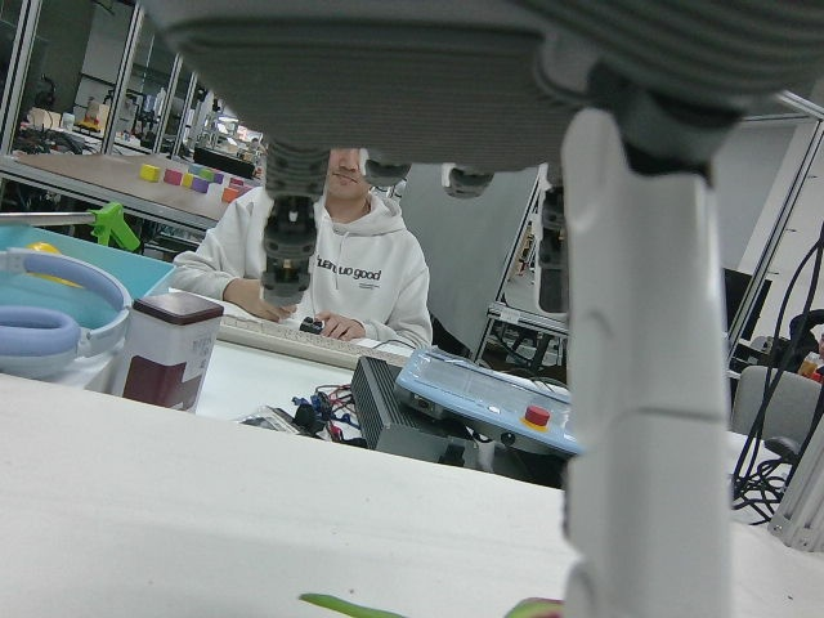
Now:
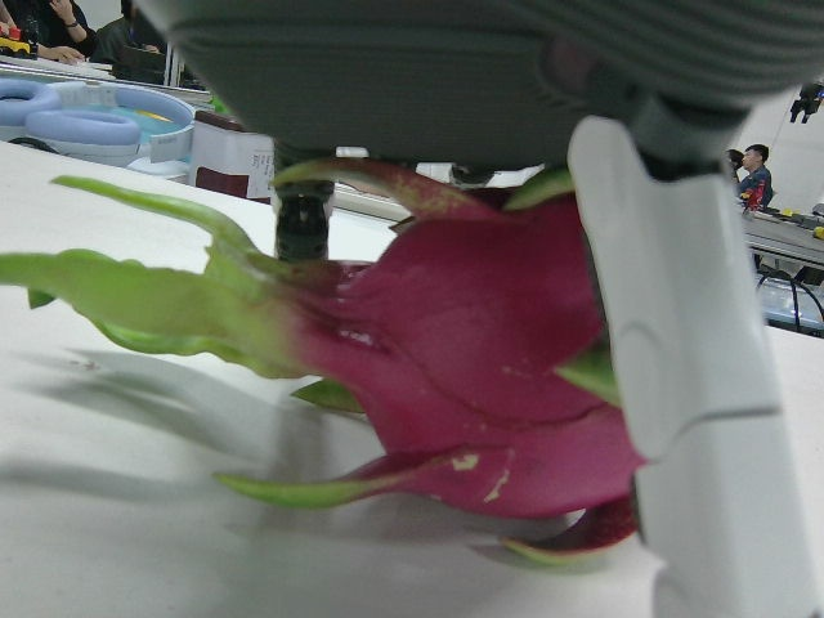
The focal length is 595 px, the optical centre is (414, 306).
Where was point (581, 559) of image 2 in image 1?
out of view
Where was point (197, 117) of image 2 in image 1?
[135, 307]
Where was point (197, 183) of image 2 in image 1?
[131, 375]
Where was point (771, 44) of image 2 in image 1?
on the gripper
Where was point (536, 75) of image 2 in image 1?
on the gripper
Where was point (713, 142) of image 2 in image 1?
on the gripper
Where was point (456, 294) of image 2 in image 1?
out of view
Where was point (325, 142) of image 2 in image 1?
on the gripper
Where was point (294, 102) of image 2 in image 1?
on the gripper
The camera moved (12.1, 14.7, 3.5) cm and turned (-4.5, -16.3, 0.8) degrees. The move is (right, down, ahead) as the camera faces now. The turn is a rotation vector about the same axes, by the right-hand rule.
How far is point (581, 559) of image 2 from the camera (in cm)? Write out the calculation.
Match in image 1: out of view, so can't triangulate
Depth by eye ≈ 17.3 cm
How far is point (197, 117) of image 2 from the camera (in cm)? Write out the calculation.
Match in image 1: (135, 307)
Lens distortion: small
With the camera's turn undone = (135, 307) rotated by (4.5, 16.3, -0.8) degrees = (321, 264)
Parallax in y = 264 − 117 = 147 px
Pixels from centre = 264 − 306 = -42 px
Depth = (focal length × move down − pixels from centre × move ahead) / parallax = (595 × 14.7 − (-42) × 3.5) / 147 = (8746.5 − (-147)) / 147 = 8893.5 / 147 = 60.5 cm
